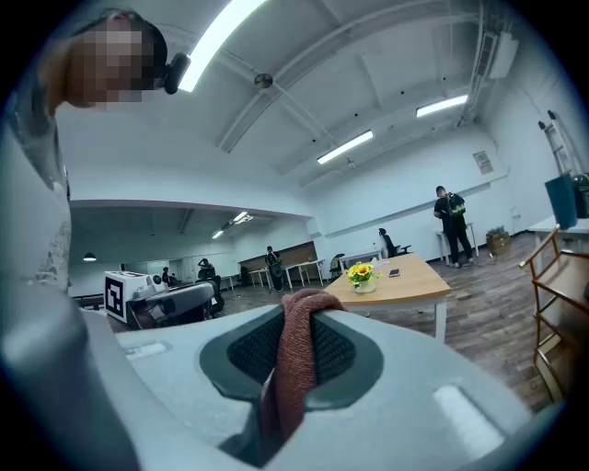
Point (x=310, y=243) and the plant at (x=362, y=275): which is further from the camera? Farther: point (x=310, y=243)
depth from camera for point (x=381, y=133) It's 259.3 centimetres away.
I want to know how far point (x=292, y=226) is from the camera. It's 518.8 centimetres away.
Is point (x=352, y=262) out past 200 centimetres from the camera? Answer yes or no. yes
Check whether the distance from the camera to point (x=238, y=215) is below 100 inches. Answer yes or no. no
